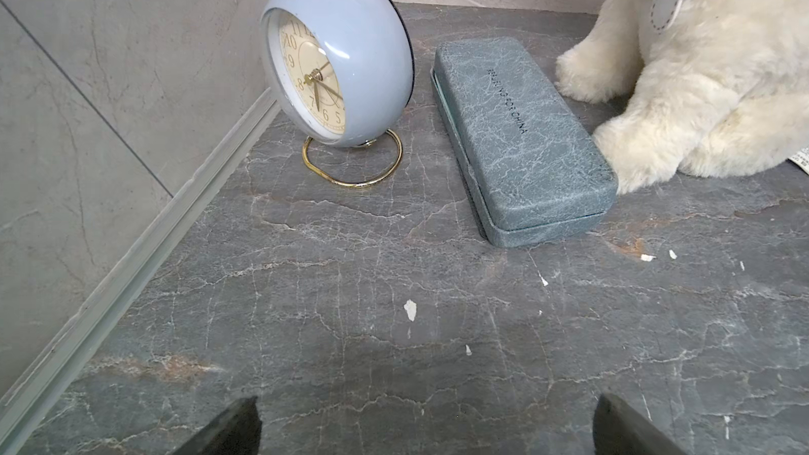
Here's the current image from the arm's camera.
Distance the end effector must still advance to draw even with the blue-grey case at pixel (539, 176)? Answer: 10.8 centimeters
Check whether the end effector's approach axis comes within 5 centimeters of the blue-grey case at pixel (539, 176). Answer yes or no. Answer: no
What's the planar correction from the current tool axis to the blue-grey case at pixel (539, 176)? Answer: 6.0 centimeters right; 3.0 centimeters up
